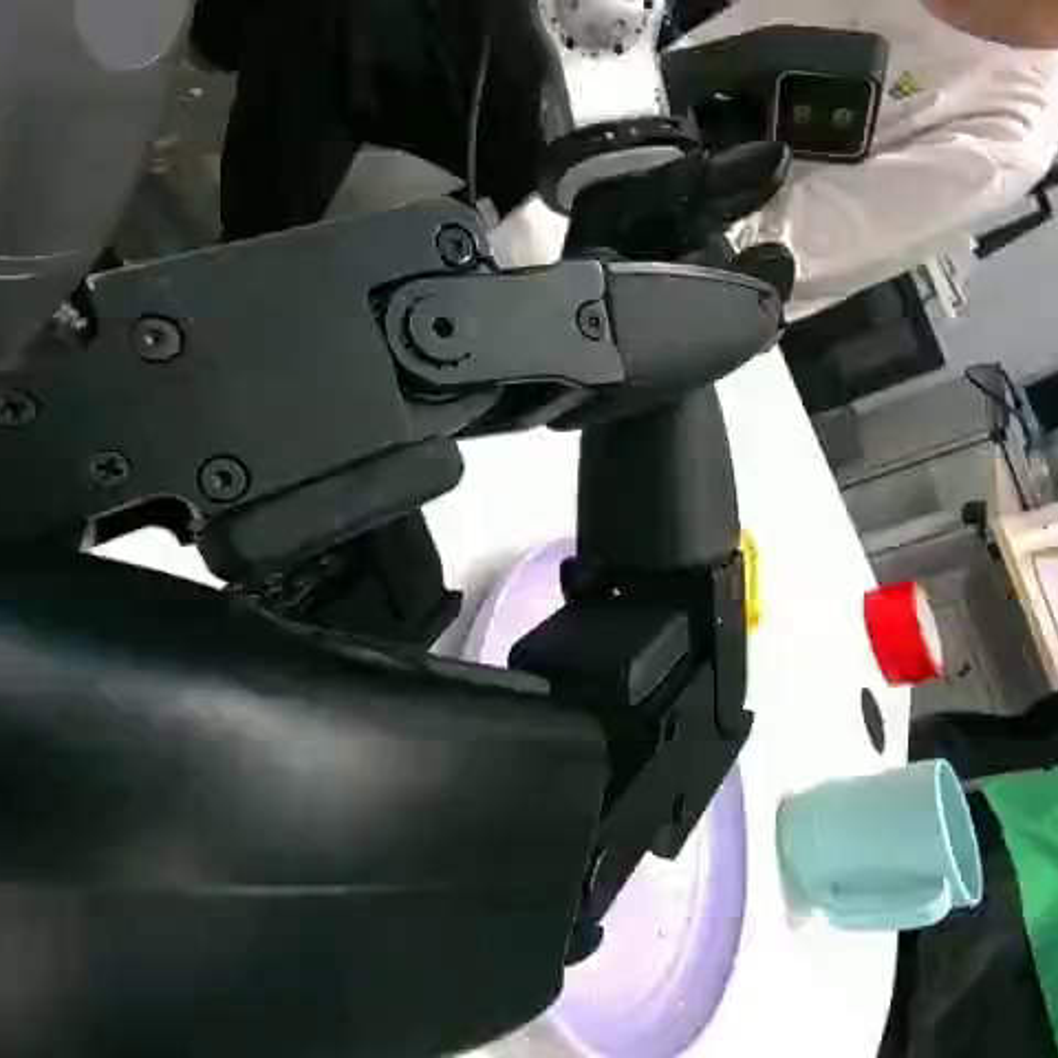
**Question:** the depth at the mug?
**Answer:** 0.464 metres

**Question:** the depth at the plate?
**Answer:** 0.346 metres

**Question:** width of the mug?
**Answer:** 0.111 metres

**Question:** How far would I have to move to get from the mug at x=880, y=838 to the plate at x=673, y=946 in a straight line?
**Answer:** 0.168 metres

